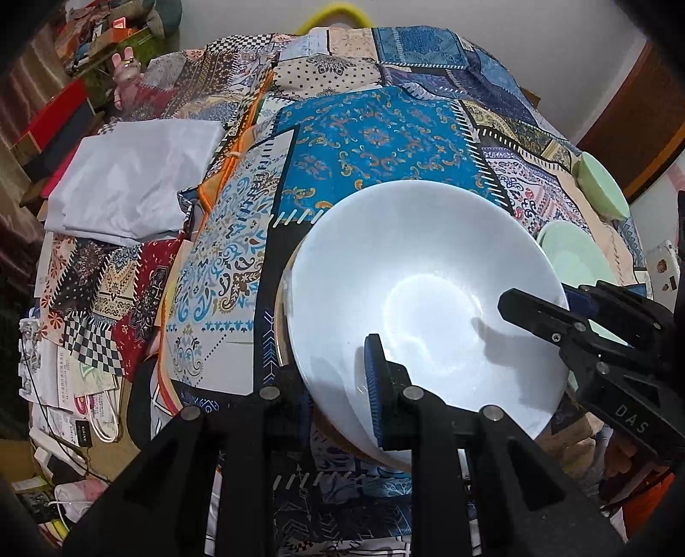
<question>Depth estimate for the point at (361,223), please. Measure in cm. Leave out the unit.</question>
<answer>12</answer>
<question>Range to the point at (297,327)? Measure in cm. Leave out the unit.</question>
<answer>9</answer>
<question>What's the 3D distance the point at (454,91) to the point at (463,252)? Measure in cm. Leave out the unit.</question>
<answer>40</answer>
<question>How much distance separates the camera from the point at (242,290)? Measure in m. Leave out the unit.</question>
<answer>0.17</answer>
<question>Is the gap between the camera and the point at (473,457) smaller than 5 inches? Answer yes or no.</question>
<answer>Yes</answer>
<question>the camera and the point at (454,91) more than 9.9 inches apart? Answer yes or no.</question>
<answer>Yes</answer>
